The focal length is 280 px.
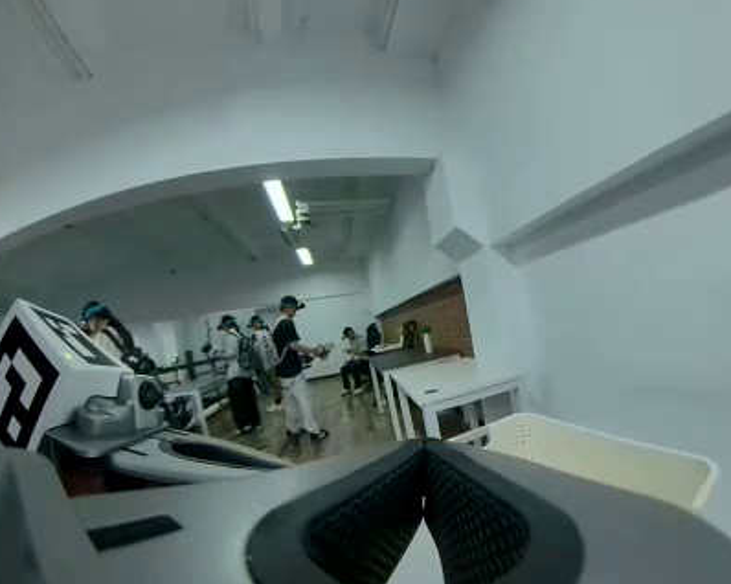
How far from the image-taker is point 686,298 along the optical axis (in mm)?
527

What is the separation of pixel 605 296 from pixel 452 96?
1661 millimetres

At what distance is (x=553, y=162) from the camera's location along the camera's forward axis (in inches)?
36.28

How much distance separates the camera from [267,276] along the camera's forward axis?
591.6 centimetres

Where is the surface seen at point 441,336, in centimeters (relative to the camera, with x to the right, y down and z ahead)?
(82.0, 49.6, 291.8)

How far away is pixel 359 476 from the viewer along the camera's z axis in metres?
0.084

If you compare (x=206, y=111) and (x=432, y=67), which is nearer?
(x=206, y=111)

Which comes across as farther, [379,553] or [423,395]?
[423,395]

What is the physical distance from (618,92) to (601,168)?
0.273 metres

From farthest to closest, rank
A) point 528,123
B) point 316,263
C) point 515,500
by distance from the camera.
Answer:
1. point 316,263
2. point 528,123
3. point 515,500

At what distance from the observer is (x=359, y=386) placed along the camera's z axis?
4521 mm

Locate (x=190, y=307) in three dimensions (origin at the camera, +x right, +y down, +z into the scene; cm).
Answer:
(-375.8, 30.8, 569.6)

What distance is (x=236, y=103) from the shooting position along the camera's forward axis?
1613 millimetres

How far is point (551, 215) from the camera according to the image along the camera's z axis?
1.034 m

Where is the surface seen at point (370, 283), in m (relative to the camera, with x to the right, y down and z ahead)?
(0.090, -0.175, 5.969)

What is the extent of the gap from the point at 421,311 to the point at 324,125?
245.2cm

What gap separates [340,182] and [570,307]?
11.075 feet

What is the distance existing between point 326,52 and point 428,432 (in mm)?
2547

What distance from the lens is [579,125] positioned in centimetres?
75.6

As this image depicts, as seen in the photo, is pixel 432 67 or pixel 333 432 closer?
pixel 432 67

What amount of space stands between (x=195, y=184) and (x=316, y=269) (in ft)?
14.268

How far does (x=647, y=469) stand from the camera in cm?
19.8

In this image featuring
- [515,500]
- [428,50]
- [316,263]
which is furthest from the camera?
[316,263]
